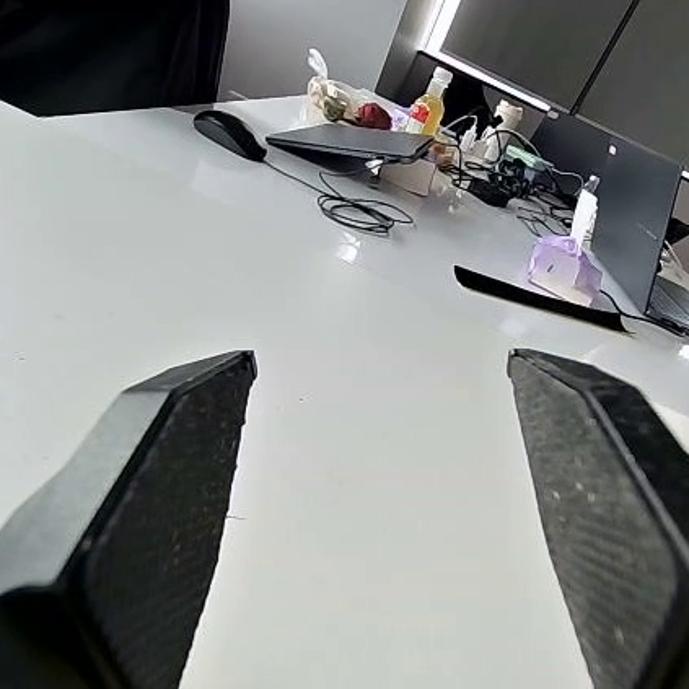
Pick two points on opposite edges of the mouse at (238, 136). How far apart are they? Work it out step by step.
Physical span ≈ 10.4 cm
Edge pixels: (198, 114), (266, 152)
Apparent span = √((266 - 198)² + (152 - 114)²) = 78 px
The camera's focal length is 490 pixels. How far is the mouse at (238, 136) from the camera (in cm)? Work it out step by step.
Distance from the camera = focal length · physical span / apparent span = 490 · 10.4 / 78 = 65.3 cm
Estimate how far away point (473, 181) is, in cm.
115.7
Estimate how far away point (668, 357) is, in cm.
69.3
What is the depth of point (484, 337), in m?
0.502
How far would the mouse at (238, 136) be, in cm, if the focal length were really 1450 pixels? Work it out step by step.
Distance from the camera = focal length · physical span / apparent span = 1450 · 10.4 / 78 = 193.3 cm
